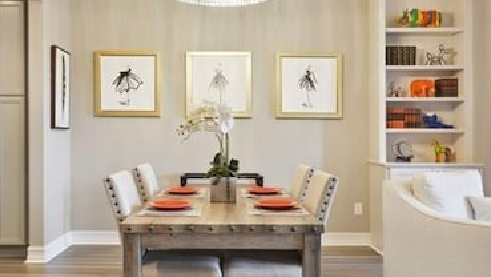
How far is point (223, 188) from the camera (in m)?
2.949
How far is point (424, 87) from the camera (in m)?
4.848
